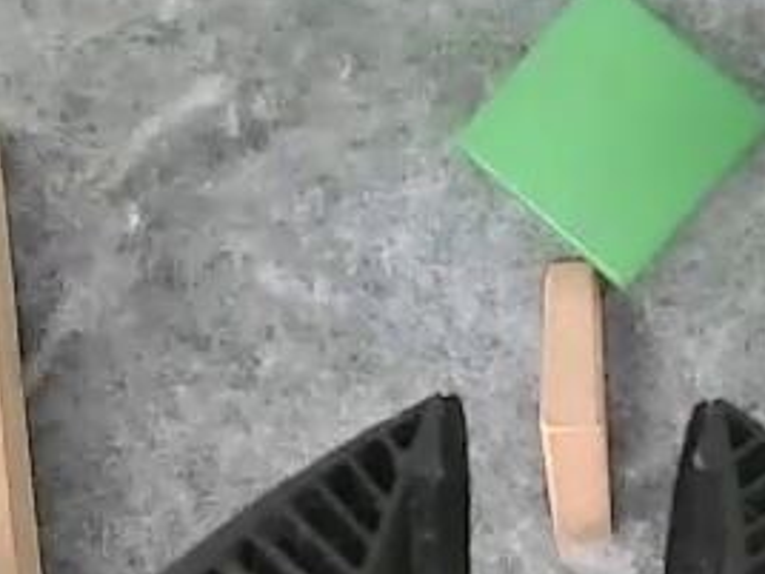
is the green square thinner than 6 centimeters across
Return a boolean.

true

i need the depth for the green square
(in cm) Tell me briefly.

Its depth is about 19.9 centimeters.

